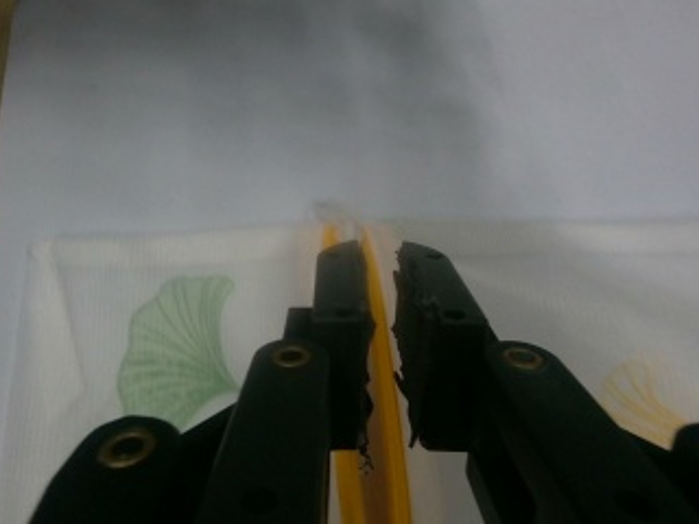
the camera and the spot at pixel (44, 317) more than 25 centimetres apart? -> No
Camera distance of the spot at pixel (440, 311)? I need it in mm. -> I'd say 75 millimetres.
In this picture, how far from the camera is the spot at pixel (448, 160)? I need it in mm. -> 170 millimetres.
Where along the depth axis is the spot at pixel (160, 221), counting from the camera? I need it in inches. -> Roughly 5.9 inches.
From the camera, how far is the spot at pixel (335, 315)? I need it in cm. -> Maybe 7.6 centimetres.
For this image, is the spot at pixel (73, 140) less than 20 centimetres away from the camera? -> Yes
